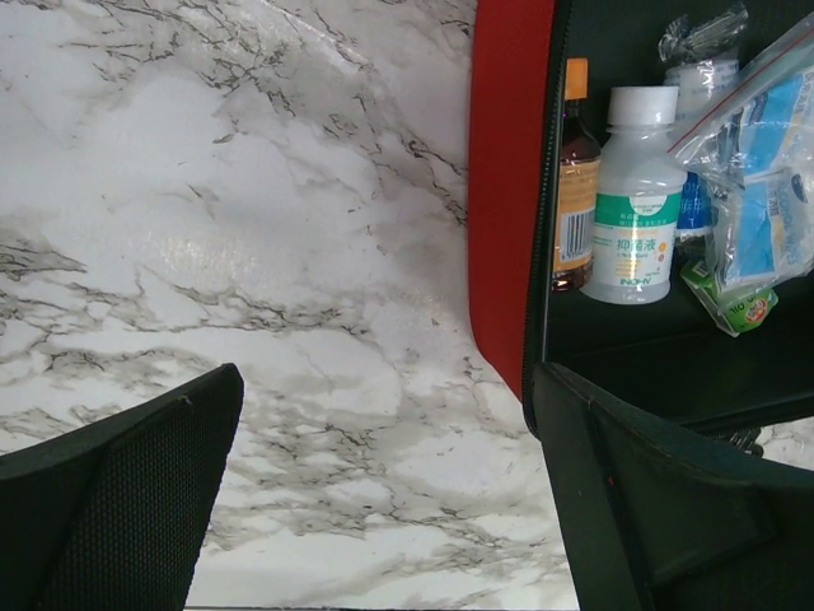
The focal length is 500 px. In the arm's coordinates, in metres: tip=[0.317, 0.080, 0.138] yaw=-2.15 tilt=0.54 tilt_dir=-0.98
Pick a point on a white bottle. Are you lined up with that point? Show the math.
White bottle: at (642, 181)
Where the gripper would land: (342, 262)
Gap right in the picture ≈ 0.131 m
Gap up in the picture ≈ 0.044 m
Picture right, in the arm's axes = (cos(yaw), sin(yaw)) = (cos(-2.15), sin(-2.15)) = (-0.547, -0.837)
Picture up, in the arm's axes = (-sin(yaw), cos(yaw)) = (0.837, -0.547)
Move = gap right * picture right + gap up * picture up = 0.131 * (-0.547, -0.837) + 0.044 * (0.837, -0.547) = (-0.035, -0.134) m
Target = tip + move = (0.317, 0.080) + (-0.035, -0.134) = (0.282, -0.054) m
Distance to move = sqrt((-0.035)^2 + (-0.134)^2) = 0.138 m
Lined up (within 0.02 m)? 0.138 >= 0.02, so no
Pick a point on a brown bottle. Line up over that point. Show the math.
Brown bottle: at (580, 147)
Where the gripper would land: (342, 262)
Gap right in the picture ≈ 0.100 m
Gap up in the picture ≈ 0.059 m
Picture right, in the arm's axes = (cos(yaw), sin(yaw)) = (cos(-2.15), sin(-2.15)) = (-0.547, -0.837)
Picture up, in the arm's axes = (-sin(yaw), cos(yaw)) = (0.837, -0.547)
Move = gap right * picture right + gap up * picture up = 0.100 * (-0.547, -0.837) + 0.059 * (0.837, -0.547) = (-0.005, -0.116) m
Target = tip + move = (0.317, 0.080) + (-0.005, -0.116) = (0.312, -0.036) m
Distance to move = sqrt((-0.005)^2 + (-0.116)^2) = 0.116 m
Lined up before the move (within 0.02 m)? 0.116 >= 0.02, so no
